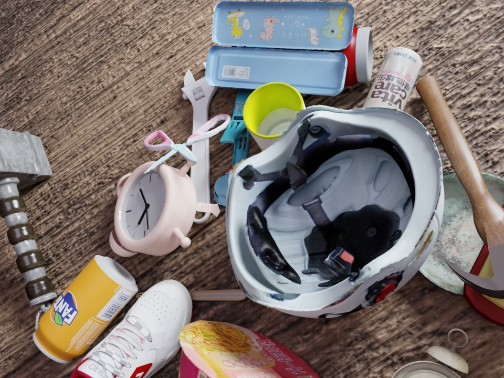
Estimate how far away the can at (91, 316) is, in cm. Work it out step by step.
Opposite edges: (123, 267), (45, 354)
Real size ≈ 16.7 cm
Size in the image = √((123 - 45)² + (354 - 267)²) = 117 px
Focal length ≈ 480 px
Depth = focal length × real size / size in the image = 480 × 16.7 / 117 = 68.5 cm
